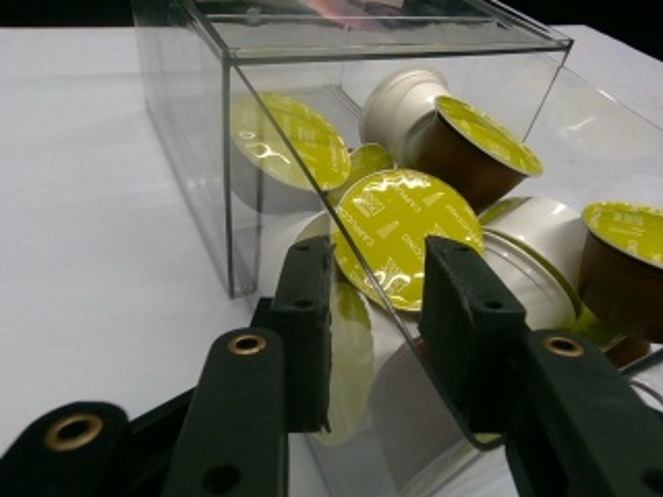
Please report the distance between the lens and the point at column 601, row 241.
roughly 13.3 cm
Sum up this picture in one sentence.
A black gripper is reaching towards foil-topped capsules in a transparent box on a white surface.
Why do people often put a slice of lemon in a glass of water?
It gives the water a fresh, slightly tangy flavour.
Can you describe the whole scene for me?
A clear box sits on a white surface, holding a jumble of white and brown capsules with shiny yellow-green foil lids. Two dark gripper jaws reach in from the bottom of the picture towards the capsules. The background beyond the white surface is dark.
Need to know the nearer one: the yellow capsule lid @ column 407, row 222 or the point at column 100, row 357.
the yellow capsule lid @ column 407, row 222
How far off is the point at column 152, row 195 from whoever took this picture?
roughly 25.1 cm
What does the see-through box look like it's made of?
Clear plastic, probably acrylic.
